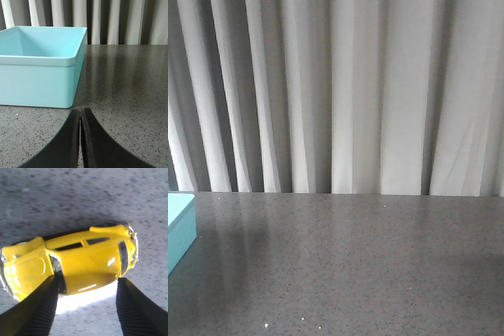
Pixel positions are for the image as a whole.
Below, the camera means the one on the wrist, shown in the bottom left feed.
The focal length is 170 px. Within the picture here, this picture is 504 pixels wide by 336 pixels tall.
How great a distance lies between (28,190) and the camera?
118 mm

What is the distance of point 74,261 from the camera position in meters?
0.112

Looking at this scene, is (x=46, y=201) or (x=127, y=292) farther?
(x=46, y=201)

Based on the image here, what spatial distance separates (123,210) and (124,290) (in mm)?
68

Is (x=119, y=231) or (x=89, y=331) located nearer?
(x=119, y=231)

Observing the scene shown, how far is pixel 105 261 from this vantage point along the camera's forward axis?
11.6 cm

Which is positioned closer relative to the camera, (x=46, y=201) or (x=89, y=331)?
(x=46, y=201)

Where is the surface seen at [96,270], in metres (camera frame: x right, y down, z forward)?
(0.009, 0.012, 0.116)

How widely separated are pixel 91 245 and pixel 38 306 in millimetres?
51

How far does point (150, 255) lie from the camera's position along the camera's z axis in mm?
155

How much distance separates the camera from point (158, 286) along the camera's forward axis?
170 millimetres

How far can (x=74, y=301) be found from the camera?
148mm

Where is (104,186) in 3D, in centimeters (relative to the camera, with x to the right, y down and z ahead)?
(1.6, -5.0, 13.0)

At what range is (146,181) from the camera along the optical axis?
0.449 ft

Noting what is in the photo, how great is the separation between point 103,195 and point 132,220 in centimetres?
3.3

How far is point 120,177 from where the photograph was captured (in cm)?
13.1

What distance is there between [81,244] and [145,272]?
0.076m
